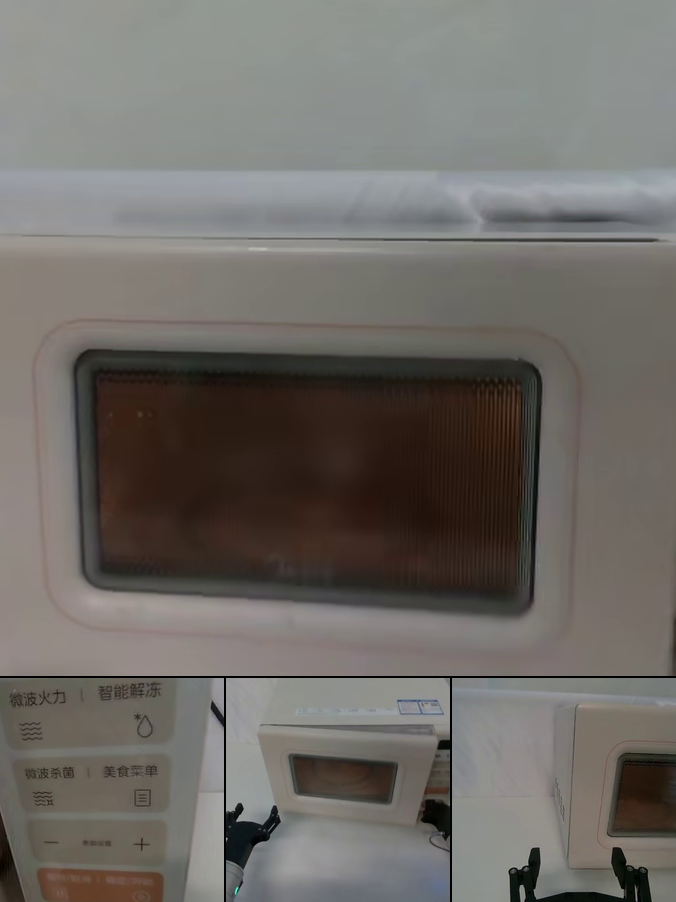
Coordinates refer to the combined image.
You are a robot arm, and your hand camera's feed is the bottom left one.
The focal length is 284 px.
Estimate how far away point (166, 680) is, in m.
0.08
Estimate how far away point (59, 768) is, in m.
0.10
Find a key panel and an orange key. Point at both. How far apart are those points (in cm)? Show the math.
Key panel: at (90, 795), depth: about 10.9 cm
Orange key: at (99, 889), depth: about 13.4 cm
Gap in the image plane: about 4.2 cm
Depth gap = 13.4 - 10.9 = 2.5 cm
Total distance = sqrt(gap in the image plane^2 + depth gap^2) = sqrt(4.2^2 + 2.5^2) = 4.9 cm
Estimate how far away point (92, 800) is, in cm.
11.0
